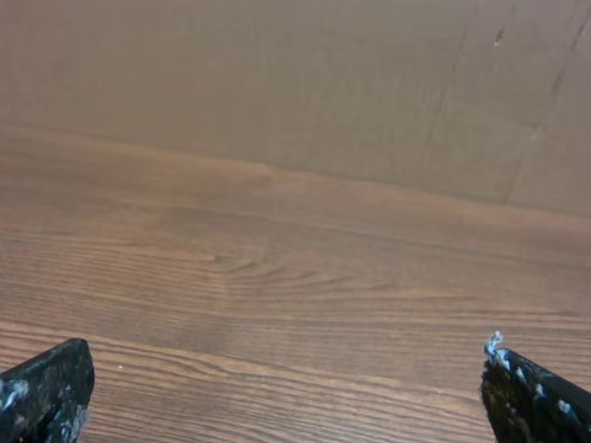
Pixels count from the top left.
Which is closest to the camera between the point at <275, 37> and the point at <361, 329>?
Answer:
The point at <361, 329>
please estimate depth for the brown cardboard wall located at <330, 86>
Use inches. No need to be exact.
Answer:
22 in
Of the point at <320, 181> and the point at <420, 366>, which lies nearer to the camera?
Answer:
The point at <420, 366>
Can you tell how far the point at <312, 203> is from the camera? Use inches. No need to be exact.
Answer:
21 in
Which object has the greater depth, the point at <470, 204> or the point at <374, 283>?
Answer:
The point at <470, 204>
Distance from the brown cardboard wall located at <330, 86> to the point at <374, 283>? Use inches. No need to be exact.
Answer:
12 in
